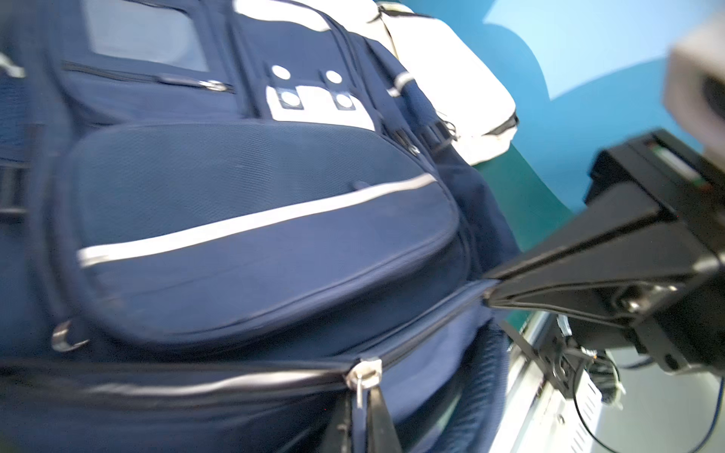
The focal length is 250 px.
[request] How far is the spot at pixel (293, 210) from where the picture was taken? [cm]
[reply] 13.7 centimetres.
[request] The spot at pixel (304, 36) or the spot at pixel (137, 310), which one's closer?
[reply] The spot at pixel (137, 310).
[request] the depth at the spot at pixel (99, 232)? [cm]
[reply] 10.0 centimetres.
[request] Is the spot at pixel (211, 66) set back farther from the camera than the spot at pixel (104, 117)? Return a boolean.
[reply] True
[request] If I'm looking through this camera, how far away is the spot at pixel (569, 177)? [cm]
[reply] 48.6 centimetres.
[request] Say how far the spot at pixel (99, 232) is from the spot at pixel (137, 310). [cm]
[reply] 3.6 centimetres.
